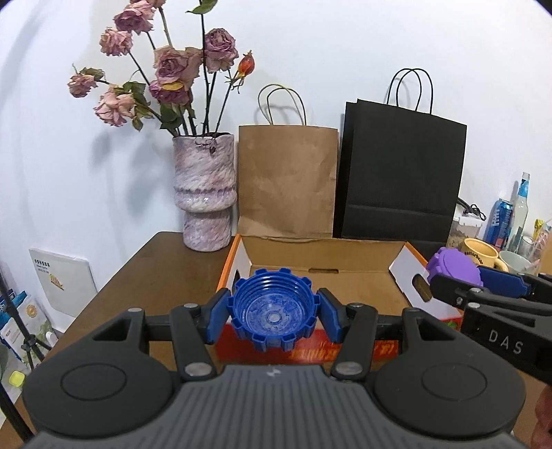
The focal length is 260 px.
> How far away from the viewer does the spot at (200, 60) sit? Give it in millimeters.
328mm.
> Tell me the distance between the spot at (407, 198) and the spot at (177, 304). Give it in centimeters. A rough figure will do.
46cm.
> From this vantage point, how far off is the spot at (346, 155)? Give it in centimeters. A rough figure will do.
48cm.
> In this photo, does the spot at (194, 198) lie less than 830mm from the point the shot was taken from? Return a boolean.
True
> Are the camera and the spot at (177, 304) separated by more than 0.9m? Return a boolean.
False
